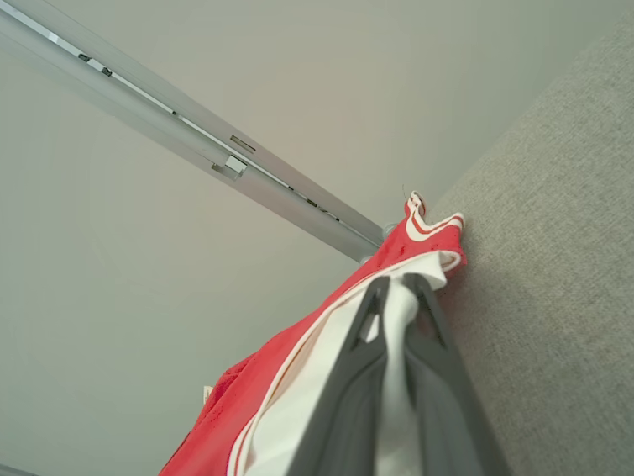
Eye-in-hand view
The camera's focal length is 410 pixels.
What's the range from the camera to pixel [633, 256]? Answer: Approximately 138 mm.
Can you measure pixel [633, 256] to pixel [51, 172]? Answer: Approximately 706 mm.
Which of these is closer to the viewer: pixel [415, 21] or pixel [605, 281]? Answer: Pixel [605, 281].
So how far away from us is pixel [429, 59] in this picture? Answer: Approximately 515 mm.
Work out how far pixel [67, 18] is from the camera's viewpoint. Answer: Approximately 542 mm.
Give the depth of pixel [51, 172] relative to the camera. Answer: Approximately 641 mm.
